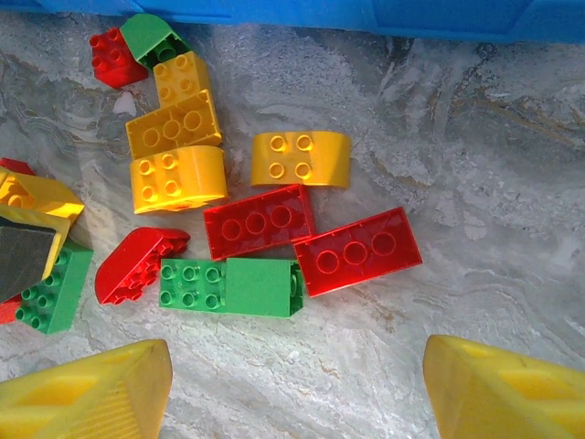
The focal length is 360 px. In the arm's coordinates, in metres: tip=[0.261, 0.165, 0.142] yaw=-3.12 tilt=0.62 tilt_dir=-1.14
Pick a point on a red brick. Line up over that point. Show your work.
Red brick: pixel (356, 251)
Going straight down, the gripper lands at: (355, 301)
Gap right in the picture ≈ 0.005 m
Gap up in the picture ≈ 0.030 m
Picture right, in the arm's axes = (cos(yaw), sin(yaw)) = (cos(-3.12), sin(-3.12)) = (-1.000, -0.022)
Picture up, in the arm's axes = (-sin(yaw), cos(yaw)) = (0.022, -1.000)
Move = gap right · picture right + gap up · picture up = 0.005 · (-1.000, -0.022) + 0.030 · (0.022, -1.000) = (-0.004, -0.030) m
Target = tip + move = (0.261, 0.165) + (-0.004, -0.030) = (0.257, 0.135) m
Length of the move = √((-0.004)² + (-0.030)²) = 0.030 m
Lined up before the move (within 0.02 m)? 0.030 ≥ 0.02, so no
